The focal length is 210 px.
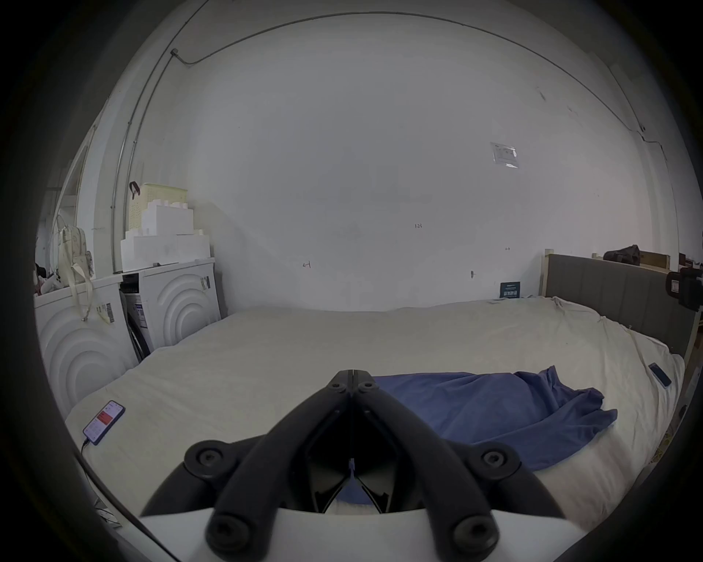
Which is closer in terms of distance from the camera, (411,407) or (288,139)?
(411,407)

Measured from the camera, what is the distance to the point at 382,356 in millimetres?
620

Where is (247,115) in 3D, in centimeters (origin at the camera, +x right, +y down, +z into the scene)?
(-74.3, -117.7, 103.3)

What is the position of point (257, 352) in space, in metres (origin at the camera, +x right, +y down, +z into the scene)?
(-0.324, 0.245, 0.641)

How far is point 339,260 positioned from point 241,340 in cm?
66.9

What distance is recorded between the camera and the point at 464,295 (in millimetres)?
1133

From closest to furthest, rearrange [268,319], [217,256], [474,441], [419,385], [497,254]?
[474,441], [419,385], [268,319], [497,254], [217,256]

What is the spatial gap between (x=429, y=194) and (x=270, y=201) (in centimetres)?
93.5

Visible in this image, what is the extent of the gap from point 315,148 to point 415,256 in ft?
2.843

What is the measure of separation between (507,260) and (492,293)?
9.27 inches

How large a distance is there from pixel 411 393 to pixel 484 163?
52.53 inches

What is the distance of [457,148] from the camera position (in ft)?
3.240

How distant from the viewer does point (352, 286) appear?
117.6cm

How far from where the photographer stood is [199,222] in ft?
3.911

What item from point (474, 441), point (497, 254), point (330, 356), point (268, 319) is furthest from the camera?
point (497, 254)

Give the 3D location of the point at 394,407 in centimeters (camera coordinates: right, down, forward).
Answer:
(1.7, 5.0, 7.3)

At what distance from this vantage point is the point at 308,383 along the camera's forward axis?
1.605 ft

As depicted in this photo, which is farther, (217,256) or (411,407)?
(217,256)

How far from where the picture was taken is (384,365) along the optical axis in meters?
0.567

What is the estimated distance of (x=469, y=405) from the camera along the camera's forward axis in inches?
13.34

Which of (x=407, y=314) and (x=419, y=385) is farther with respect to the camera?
(x=407, y=314)

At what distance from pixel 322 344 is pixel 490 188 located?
4.213ft

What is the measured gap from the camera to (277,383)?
481 millimetres
